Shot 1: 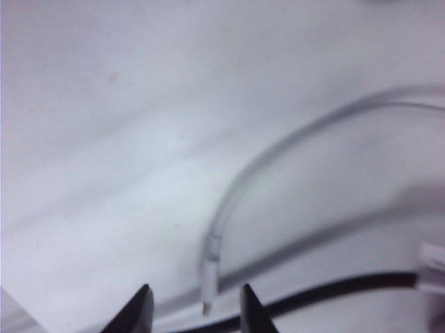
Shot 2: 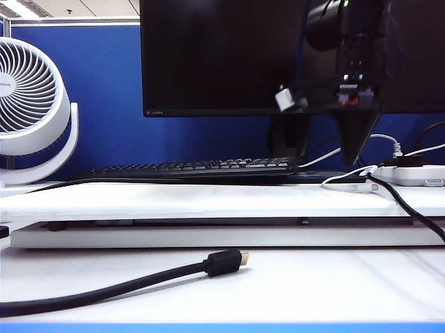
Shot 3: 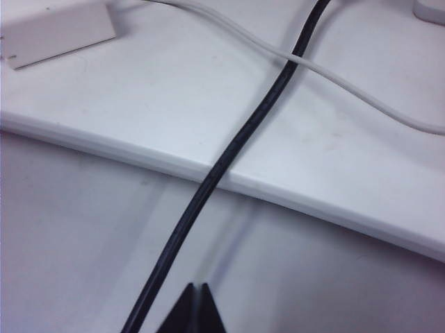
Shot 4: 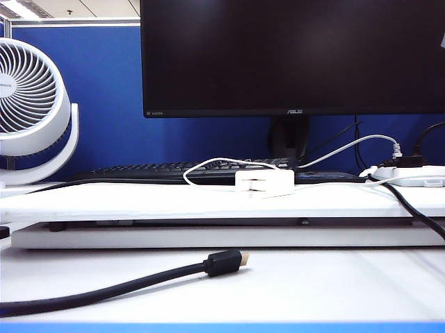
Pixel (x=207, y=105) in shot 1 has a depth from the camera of 12.8 centimeters.
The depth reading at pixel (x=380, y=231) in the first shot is 16.0 centimeters.
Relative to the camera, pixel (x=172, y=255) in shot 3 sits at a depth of 14.6 centimeters.
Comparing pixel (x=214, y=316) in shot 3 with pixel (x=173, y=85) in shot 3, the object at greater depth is pixel (x=173, y=85) in shot 3.
